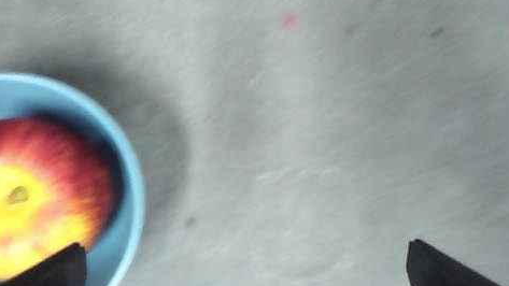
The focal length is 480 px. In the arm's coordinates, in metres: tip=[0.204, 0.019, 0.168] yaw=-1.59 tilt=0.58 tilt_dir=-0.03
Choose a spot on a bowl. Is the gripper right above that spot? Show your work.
Bowl: pixel (126, 196)
Spot straight below the gripper: (244, 250)
Error right in the image ≈ -0.059 m
Error up in the image ≈ 0.026 m
Image right, in the arm's axes = (cos(yaw), sin(yaw)) = (cos(-1.59), sin(-1.59)) = (-0.019, -1.000)
Image up, in the arm's axes = (-sin(yaw), cos(yaw)) = (1.000, -0.019)
Move = error right × image right + error up × image up = -0.059 × (-0.019, -1.000) + 0.026 × (1.000, -0.019) = (0.027, 0.059) m
Target = tip + move = (0.204, 0.019) + (0.027, 0.059) = (0.231, 0.078) m
Length of the move = √(0.027² + 0.059²) = 0.065 m
Lined up (within 0.02 m)? 0.065 ≥ 0.02, so no
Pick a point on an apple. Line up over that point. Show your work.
Apple: pixel (18, 196)
Spot straight below the gripper: (244, 250)
Error right in the image ≈ -0.095 m
Error up in the image ≈ 0.022 m
Image right, in the arm's axes = (cos(yaw), sin(yaw)) = (cos(-1.59), sin(-1.59)) = (-0.019, -1.000)
Image up, in the arm's axes = (-sin(yaw), cos(yaw)) = (1.000, -0.019)
Move = error right × image right + error up × image up = -0.095 × (-0.019, -1.000) + 0.022 × (1.000, -0.019) = (0.024, 0.095) m
Target = tip + move = (0.204, 0.019) + (0.024, 0.095) = (0.228, 0.114) m
Length of the move = √(0.024² + 0.095²) = 0.098 m
Already lined up (within 0.02 m)? 0.098 ≥ 0.02, so no
